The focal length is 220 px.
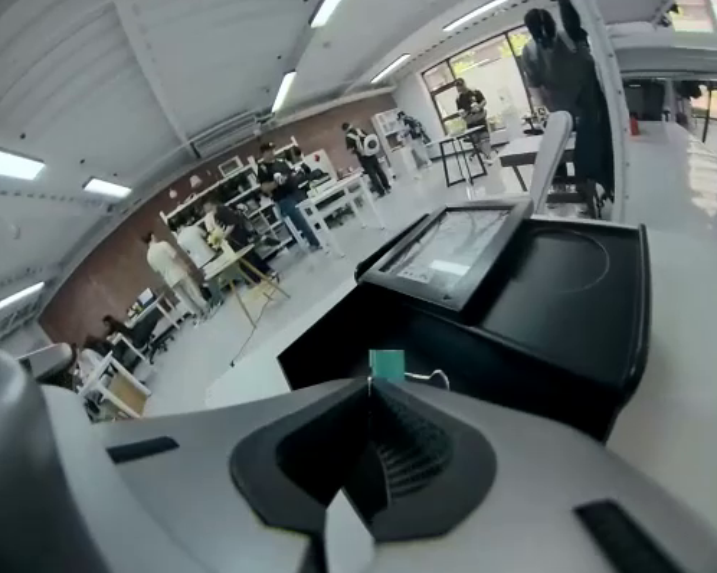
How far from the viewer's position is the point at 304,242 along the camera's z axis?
408.0 centimetres

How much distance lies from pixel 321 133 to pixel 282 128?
33.29 inches

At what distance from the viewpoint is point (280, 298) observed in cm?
252.3

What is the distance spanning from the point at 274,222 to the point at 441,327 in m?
4.551

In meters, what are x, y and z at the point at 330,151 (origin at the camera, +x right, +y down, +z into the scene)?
(-0.658, -2.976, 4.311)

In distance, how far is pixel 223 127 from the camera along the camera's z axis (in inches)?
117.17

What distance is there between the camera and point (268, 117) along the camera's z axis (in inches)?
136.29

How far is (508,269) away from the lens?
145 mm

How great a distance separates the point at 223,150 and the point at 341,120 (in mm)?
2628

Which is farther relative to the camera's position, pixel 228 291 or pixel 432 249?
pixel 228 291

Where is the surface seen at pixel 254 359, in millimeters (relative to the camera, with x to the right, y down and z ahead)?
(-174, 121, 337)

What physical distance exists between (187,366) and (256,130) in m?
4.225

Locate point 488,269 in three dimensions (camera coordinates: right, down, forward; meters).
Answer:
(0.088, -0.011, 0.132)

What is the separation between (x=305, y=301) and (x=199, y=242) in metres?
2.462

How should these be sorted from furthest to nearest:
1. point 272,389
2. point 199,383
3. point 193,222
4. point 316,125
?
point 316,125 → point 193,222 → point 199,383 → point 272,389

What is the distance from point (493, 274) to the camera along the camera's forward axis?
0.446 feet

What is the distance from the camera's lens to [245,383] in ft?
0.970

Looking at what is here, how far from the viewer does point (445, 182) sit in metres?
3.186

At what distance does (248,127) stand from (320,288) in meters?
3.720

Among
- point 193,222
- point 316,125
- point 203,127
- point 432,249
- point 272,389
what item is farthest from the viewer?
point 316,125

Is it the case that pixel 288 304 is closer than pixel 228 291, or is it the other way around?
pixel 288 304

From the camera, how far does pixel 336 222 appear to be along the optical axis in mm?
4055

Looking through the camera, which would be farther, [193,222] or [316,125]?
[316,125]
